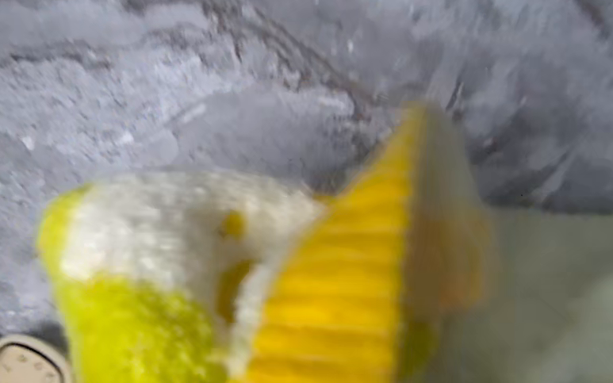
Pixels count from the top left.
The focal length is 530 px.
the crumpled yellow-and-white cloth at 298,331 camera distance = 2.8 inches.
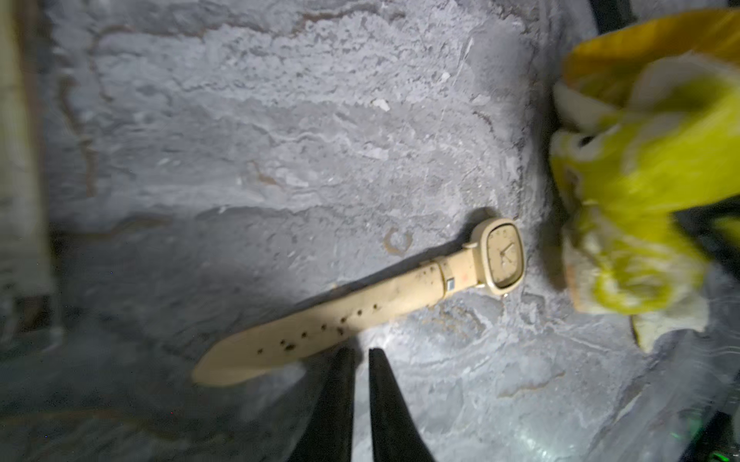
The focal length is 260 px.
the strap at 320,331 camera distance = 3.6 inches.
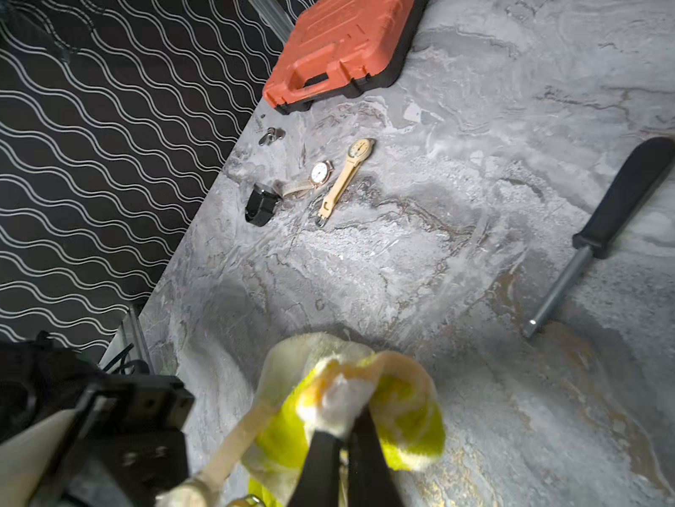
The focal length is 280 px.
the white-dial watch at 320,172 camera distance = 15.4 inches.
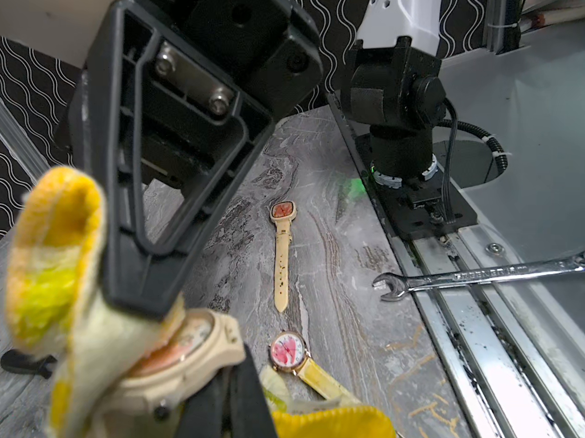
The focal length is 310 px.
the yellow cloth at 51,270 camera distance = 2.2 inches.
